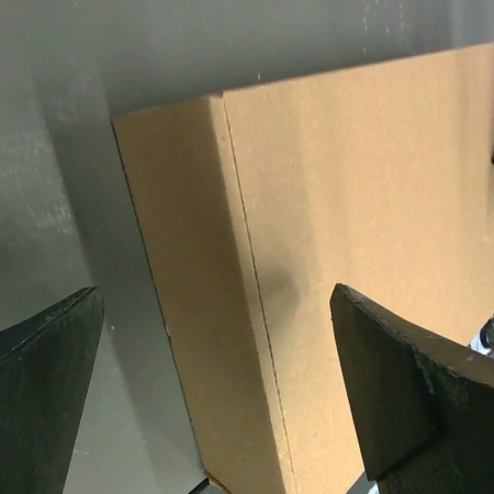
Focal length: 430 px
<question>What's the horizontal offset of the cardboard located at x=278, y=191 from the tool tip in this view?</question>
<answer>right by 0.8 inches</answer>
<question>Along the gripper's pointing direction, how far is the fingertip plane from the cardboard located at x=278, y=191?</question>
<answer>1.0 inches</answer>
